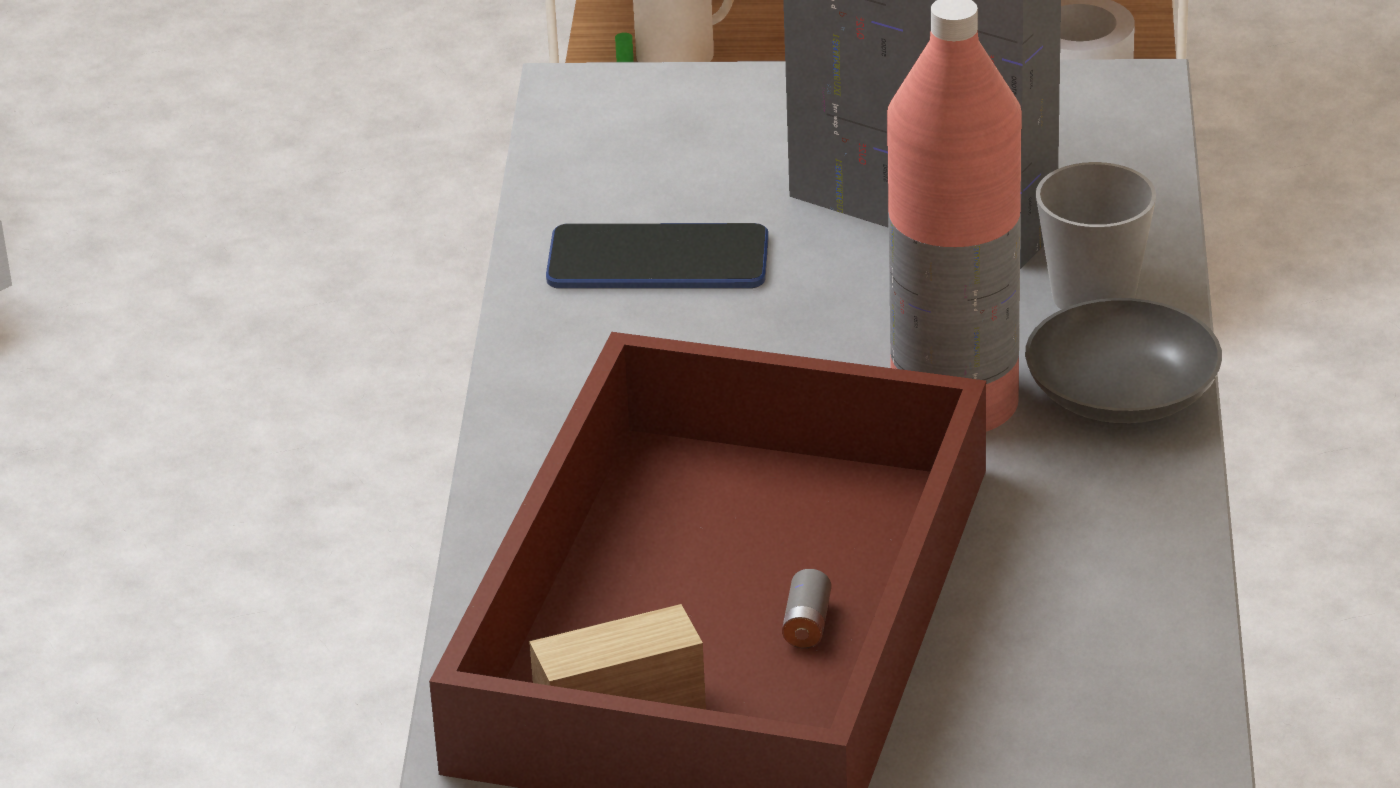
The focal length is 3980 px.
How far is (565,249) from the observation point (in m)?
2.91

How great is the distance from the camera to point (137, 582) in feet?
13.13

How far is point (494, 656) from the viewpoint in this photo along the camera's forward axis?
248.7cm

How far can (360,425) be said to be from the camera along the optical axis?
420.6cm

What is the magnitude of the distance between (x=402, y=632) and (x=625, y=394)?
1.26 m

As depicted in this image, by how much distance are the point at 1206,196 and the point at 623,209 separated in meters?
1.67

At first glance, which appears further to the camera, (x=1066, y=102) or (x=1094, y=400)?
(x=1066, y=102)

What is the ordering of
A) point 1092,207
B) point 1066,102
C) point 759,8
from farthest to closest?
1. point 759,8
2. point 1066,102
3. point 1092,207

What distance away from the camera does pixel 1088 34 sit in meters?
4.14

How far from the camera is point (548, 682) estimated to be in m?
2.42

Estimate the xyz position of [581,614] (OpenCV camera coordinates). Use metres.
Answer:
(-0.077, 0.142, 2.567)

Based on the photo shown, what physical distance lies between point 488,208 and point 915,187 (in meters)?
1.97

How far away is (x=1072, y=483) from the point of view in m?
2.67

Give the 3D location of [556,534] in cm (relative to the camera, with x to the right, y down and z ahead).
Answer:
(-9.3, 9.1, 258.7)

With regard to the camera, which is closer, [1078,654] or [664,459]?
[1078,654]

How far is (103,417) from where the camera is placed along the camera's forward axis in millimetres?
4236

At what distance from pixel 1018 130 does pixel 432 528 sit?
1.56 meters
